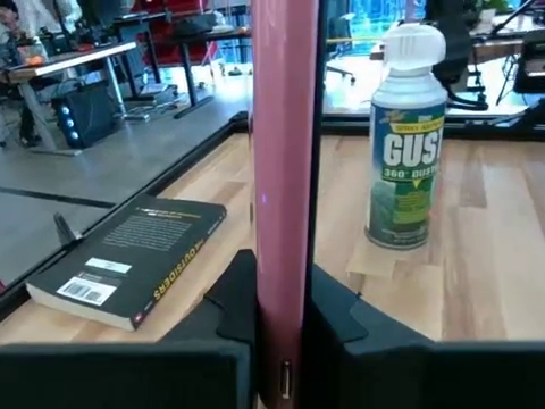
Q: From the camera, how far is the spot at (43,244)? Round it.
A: 2.0 metres
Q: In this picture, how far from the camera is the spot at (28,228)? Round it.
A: 2.1 metres
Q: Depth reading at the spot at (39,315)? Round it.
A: 0.4 metres
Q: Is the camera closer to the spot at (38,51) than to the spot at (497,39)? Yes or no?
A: no
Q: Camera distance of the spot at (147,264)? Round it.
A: 0.4 metres
